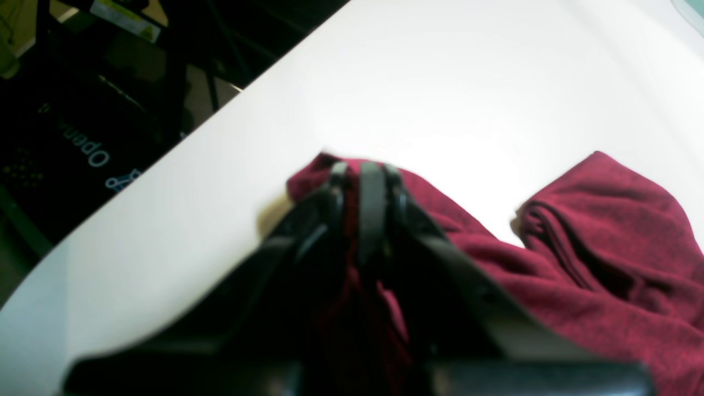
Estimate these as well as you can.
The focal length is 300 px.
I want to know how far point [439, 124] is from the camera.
Looking through the camera, point [439, 124] is about 8.1 inches away.
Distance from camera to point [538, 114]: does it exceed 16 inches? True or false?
False.
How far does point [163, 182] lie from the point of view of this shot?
The scene depth at point [163, 182] is 6.7 inches.
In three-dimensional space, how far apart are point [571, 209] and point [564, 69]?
The vector from point [571, 209] to point [564, 69] has a length of 5.2 inches.
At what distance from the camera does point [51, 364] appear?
From the look of it, point [51, 364] is 5.1 inches from the camera.
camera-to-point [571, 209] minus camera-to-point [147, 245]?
The extra depth of point [571, 209] over point [147, 245] is 1.0 inches.
